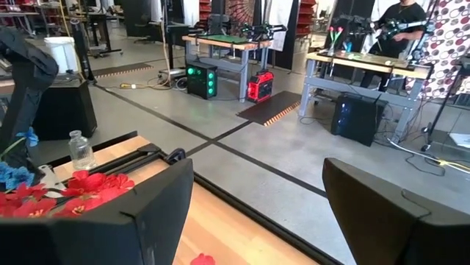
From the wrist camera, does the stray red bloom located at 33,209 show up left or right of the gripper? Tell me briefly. From what I can see, left.
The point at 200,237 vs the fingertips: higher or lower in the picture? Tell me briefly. In the picture, the point at 200,237 appears lower than the fingertips.
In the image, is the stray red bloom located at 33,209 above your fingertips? No.
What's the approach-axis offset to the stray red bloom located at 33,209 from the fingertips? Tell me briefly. About 8.5 cm along the axis.
